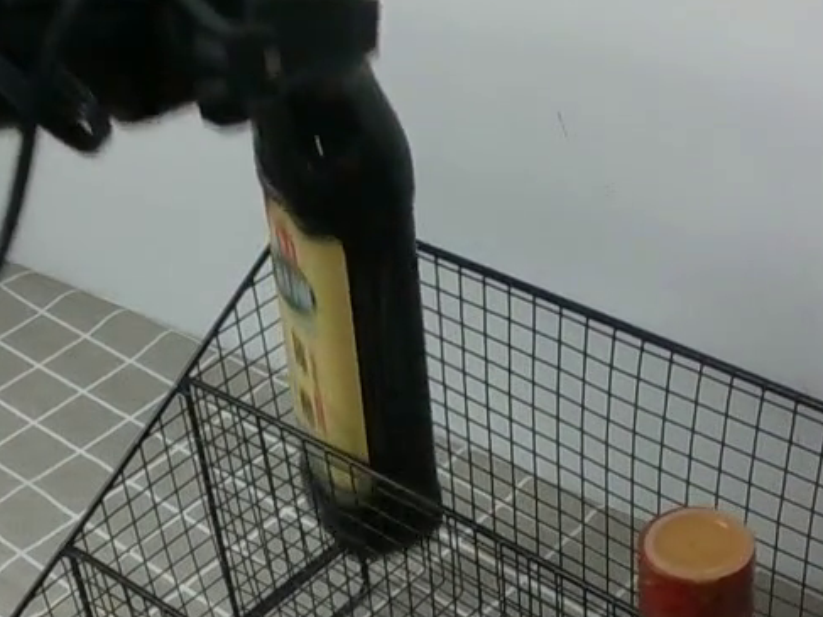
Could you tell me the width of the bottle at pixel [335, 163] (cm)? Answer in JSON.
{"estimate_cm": 5.5}
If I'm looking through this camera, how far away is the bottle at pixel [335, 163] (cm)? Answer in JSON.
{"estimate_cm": 54.9}
